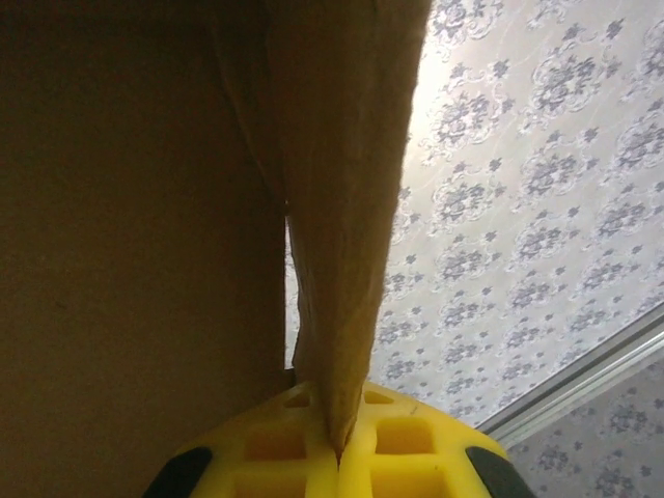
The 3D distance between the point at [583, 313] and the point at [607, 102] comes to 30.0cm.
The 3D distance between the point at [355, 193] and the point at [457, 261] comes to 42.0cm.
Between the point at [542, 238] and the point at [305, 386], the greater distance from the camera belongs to the point at [542, 238].
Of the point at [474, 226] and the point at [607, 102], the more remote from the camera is the point at [474, 226].
